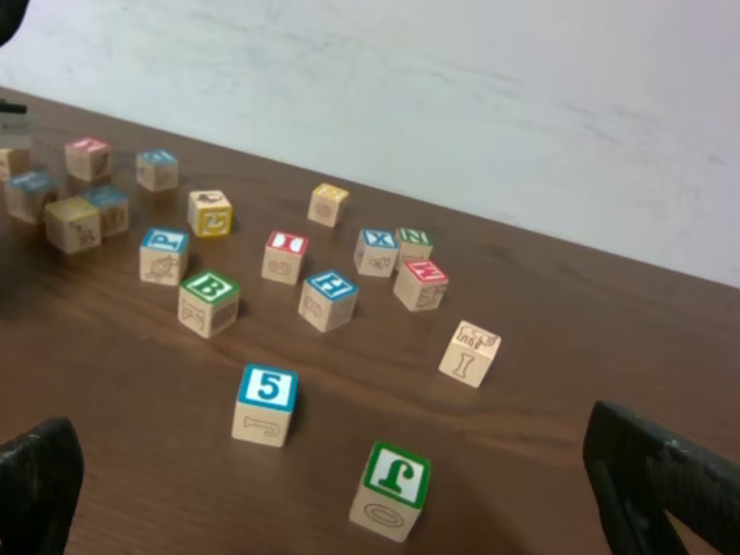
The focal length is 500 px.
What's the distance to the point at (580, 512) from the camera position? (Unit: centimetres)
29.5
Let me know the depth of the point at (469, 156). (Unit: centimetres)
57.9
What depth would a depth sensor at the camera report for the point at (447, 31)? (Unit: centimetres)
51.9
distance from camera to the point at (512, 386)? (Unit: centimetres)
37.0
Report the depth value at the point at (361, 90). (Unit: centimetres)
55.8
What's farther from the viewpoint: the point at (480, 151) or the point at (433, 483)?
point at (480, 151)
